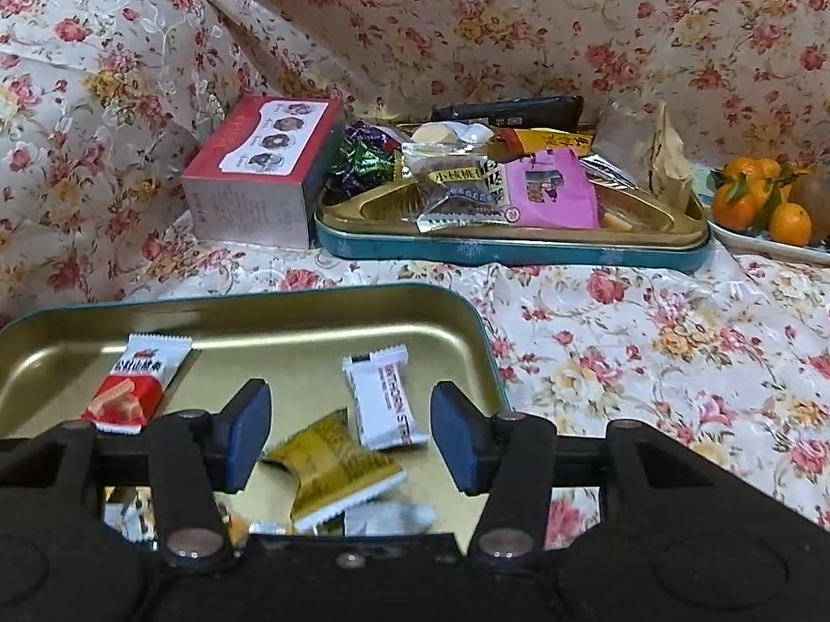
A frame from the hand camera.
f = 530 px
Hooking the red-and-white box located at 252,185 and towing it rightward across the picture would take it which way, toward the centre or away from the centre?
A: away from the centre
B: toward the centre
B
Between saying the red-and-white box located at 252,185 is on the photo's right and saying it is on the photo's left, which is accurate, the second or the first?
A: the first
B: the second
B
